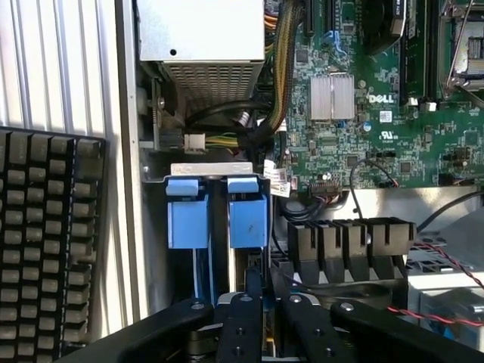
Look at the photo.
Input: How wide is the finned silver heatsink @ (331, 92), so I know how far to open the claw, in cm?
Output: Roughly 4.4 cm.
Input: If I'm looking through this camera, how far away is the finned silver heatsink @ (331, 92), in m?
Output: Approximately 0.294 m.
